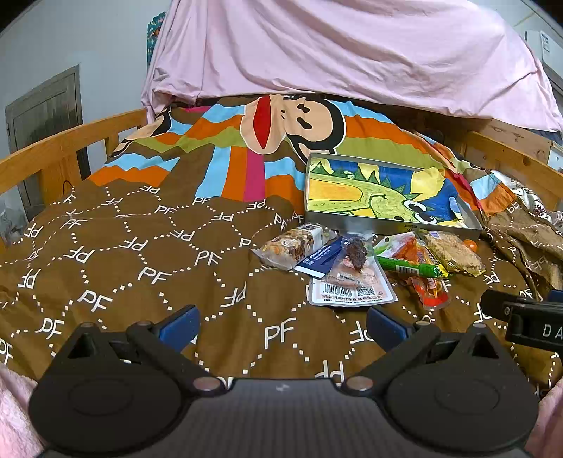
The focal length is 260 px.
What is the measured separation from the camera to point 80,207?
326mm

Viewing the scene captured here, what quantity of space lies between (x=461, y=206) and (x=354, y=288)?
1.234ft

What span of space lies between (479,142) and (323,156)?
551 millimetres

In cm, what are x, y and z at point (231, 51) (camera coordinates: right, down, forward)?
(-18.7, -69.5, 73.6)

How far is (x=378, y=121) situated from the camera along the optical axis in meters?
0.676

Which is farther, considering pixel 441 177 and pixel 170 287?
pixel 441 177

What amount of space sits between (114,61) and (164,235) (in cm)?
124.9

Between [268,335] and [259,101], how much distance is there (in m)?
0.685

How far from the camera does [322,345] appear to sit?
22.6 centimetres

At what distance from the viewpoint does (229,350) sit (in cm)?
22.2

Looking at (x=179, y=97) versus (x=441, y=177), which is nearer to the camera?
(x=441, y=177)

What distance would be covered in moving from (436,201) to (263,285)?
0.471 m

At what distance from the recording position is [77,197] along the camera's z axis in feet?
1.122

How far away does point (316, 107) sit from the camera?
684mm

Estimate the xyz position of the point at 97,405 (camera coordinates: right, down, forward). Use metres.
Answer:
(-0.044, 0.038, 0.041)

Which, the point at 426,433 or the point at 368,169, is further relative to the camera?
the point at 368,169

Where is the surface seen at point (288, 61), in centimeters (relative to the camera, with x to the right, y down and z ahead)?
(1.6, -60.9, 71.4)

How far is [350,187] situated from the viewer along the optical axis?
547 millimetres

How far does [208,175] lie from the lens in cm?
50.7

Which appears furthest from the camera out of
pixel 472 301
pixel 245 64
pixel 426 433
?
pixel 245 64

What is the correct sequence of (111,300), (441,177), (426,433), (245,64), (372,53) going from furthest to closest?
(245,64), (372,53), (441,177), (111,300), (426,433)

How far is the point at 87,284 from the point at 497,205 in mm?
747

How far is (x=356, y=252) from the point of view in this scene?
0.344 metres
